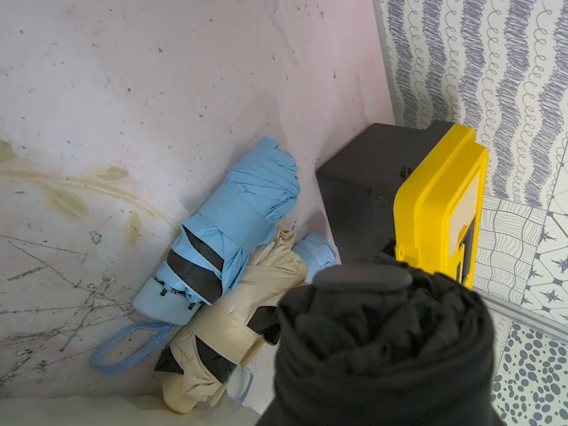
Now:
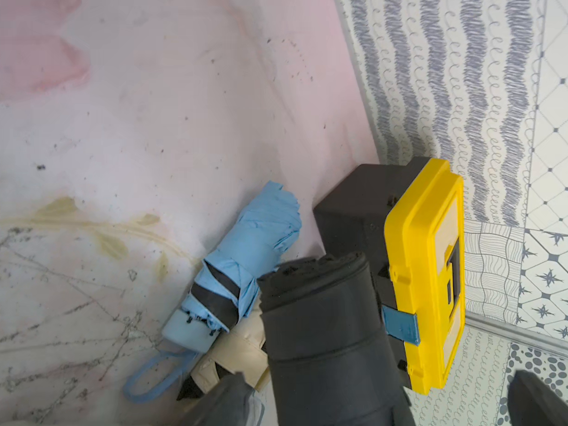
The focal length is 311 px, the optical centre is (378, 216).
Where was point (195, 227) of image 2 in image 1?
[173, 185]
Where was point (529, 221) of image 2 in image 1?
[554, 204]
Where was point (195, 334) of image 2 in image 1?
[171, 307]
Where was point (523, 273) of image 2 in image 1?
[538, 256]
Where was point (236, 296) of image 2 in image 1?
[218, 268]
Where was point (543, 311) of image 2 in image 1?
[551, 296]
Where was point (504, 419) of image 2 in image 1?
[496, 396]
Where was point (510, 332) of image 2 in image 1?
[513, 312]
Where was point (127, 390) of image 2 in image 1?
[95, 360]
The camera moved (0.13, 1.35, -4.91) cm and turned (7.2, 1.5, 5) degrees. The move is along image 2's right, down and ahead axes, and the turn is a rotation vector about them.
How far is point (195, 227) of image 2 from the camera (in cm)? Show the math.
Same point in image 1: (173, 185)
Lens distortion: small
Without the rotation = (173, 185) rotated by (-7.2, -1.5, -5) degrees = (161, 243)
Parallax in x = 161 - 195 = -34 px
Pixels from centre = 161 - 378 = -217 px
Depth = (focal length * move right - pixels from centre * move ahead) / parallax = (311 * 0.13 - (-217) * (-4.91)) / (-34) = (40.43 - 1065.47) / (-34) = -1025.04 / (-34) = 30.1 cm
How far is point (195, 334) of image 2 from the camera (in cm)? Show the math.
Same point in image 1: (171, 307)
Lens distortion: small, but non-square pixels can throw off triangulation
Estimated depth ~ 28.7 cm
